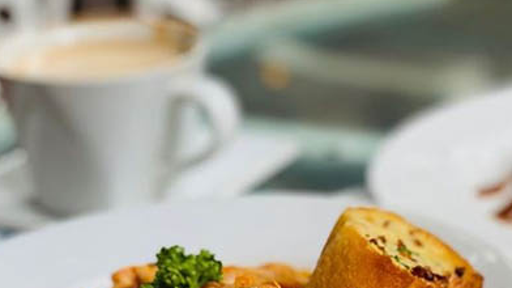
- Compute the depth of the white coffee cup located at (110, 108) in camera coordinates.
- In this image, the depth of the white coffee cup located at (110, 108) is roughly 0.755 m.
- Compute the depth of the white saucer located at (20, 208) in camera coordinates.
- In this image, the depth of the white saucer located at (20, 208) is roughly 0.779 m.
- Compute the depth of the surface at (306, 246) in camera coordinates.
- In this image, the depth of the surface at (306, 246) is roughly 0.634 m.
- Compute the depth of the surface at (346, 170) in camera coordinates.
- In this image, the depth of the surface at (346, 170) is roughly 0.835 m.
- Compute the depth of the surface at (235, 248) in camera coordinates.
- In this image, the depth of the surface at (235, 248) is roughly 0.638 m.
